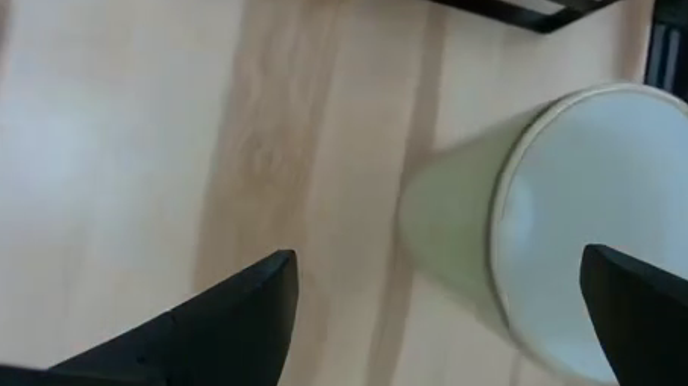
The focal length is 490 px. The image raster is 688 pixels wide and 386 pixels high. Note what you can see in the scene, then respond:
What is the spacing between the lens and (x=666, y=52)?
0.281 metres

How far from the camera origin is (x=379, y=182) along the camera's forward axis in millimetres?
250

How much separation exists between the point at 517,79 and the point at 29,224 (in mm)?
245

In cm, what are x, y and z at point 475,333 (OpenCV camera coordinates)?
(7.2, 7.7, 26.3)

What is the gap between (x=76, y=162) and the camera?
0.221m

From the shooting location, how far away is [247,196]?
0.776 ft

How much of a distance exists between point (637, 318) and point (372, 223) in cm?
17.3

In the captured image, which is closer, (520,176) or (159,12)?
(520,176)

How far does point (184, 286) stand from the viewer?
232 mm

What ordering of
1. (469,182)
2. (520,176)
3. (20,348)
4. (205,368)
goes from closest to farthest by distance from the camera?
(205,368) < (520,176) < (469,182) < (20,348)

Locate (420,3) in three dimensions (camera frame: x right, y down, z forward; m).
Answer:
(0.040, -0.100, 0.253)

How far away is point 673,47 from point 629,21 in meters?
0.032

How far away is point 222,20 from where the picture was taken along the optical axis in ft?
0.763

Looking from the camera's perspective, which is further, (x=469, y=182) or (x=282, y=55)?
(x=282, y=55)

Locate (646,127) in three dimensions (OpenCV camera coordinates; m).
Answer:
(0.098, -0.021, 0.149)

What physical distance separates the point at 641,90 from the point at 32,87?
235 mm

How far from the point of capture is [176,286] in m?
0.231

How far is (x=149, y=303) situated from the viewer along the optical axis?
229 mm

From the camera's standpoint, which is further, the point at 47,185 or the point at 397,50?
the point at 397,50

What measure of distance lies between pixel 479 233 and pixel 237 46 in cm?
15.2

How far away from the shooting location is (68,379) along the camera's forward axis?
0.046 metres

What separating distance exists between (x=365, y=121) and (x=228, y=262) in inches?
3.74

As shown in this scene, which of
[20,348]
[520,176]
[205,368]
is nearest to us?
[205,368]
